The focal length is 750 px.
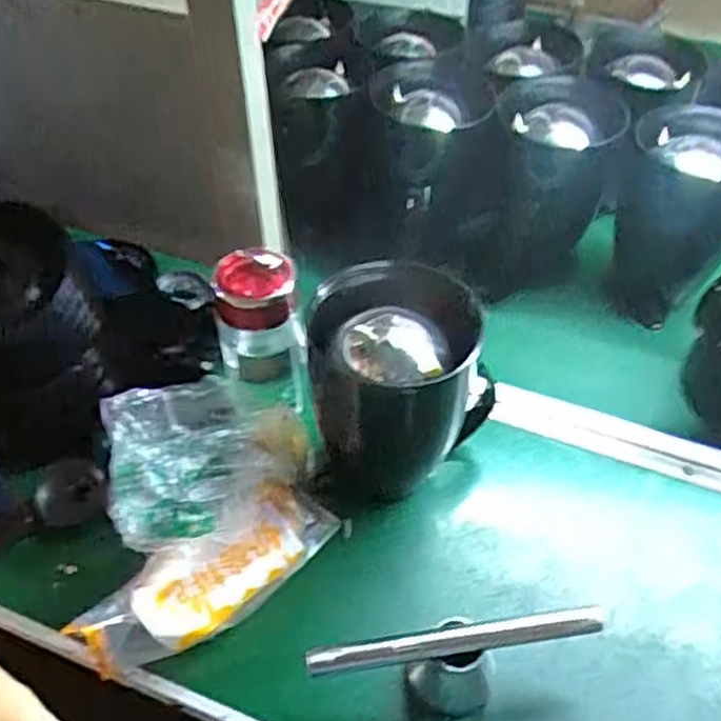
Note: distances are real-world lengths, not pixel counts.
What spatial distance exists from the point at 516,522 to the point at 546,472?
6.2cm

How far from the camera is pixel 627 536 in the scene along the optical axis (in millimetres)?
648

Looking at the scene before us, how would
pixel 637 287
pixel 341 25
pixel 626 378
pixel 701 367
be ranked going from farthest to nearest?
pixel 341 25 → pixel 637 287 → pixel 626 378 → pixel 701 367

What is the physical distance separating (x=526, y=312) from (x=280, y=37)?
43.1cm

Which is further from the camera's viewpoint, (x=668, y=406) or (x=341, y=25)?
(x=341, y=25)

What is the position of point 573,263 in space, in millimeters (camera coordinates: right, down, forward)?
(256, -117, 903)

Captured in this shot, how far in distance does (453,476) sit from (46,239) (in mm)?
387

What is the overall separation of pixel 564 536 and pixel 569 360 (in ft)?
0.753

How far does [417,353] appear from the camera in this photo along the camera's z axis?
21.87 inches

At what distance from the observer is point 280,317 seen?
0.605 m

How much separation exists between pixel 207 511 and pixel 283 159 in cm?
56.6

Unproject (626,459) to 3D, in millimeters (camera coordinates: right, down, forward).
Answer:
(248, 92, 698)

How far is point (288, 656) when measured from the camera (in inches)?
22.45

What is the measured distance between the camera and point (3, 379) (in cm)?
62.2

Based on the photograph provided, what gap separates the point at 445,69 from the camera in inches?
35.77

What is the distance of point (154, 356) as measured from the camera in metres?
0.726

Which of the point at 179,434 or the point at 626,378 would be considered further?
the point at 626,378

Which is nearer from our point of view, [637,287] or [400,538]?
[400,538]

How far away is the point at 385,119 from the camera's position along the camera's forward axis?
858mm

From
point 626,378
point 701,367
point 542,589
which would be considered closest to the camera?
point 542,589

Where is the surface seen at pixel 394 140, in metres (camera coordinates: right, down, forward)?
(0.039, -0.257, 0.879)

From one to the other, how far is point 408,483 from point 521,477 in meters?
0.110

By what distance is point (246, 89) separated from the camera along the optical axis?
65.5 cm
